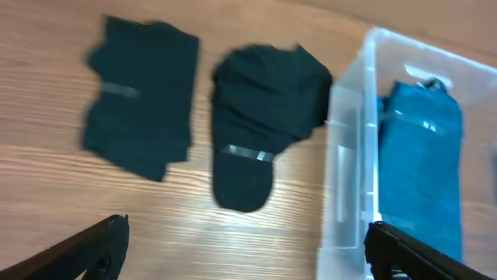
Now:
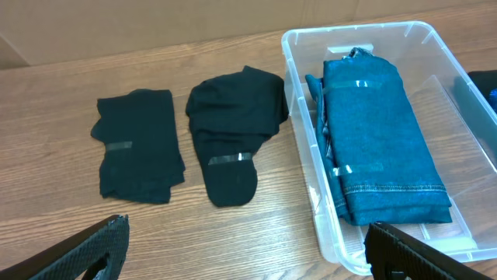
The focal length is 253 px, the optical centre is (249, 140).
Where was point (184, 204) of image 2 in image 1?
[180, 189]
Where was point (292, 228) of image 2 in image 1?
[293, 255]
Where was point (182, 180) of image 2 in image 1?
[185, 159]
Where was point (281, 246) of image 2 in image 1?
[276, 273]
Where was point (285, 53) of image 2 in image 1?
[366, 56]
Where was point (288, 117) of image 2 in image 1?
[324, 125]
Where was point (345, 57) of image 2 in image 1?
[421, 85]
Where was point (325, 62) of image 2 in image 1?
[398, 83]
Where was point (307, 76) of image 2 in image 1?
hidden
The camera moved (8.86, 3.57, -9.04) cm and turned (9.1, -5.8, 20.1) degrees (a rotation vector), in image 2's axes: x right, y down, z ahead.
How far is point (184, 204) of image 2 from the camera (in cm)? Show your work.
In image 1: (180, 189)
Lens distortion: small
Without the rotation = (180, 189) rotated by (-9.1, 5.8, -20.1) degrees = (232, 248)
Shift in x = 232 - 184 = 48 px
Pixels from centre = 232 - 249 = -17 px
Depth = (focal length · move right - pixels from centre · move ahead) / shift = (253 · 8.86 - (-17) · (-9.04)) / 48 = (2241.58 - 153.68) / 48 = 2087.9 / 48 = 43.5 cm
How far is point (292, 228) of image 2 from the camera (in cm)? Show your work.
In image 1: (293, 255)
Lens distortion: small
Without the rotation = (293, 255) rotated by (-9.1, 5.8, -20.1) degrees = (374, 281)
Shift in x = 374 - 292 = 82 px
Pixels from centre = 374 - 249 = 125 px
Depth = (focal length · move right - pixels from centre · move ahead) / shift = (253 · 8.86 - 125 · (-9.04)) / 82 = (2241.58 - (-1130)) / 82 = 3371.58 / 82 = 41.1 cm
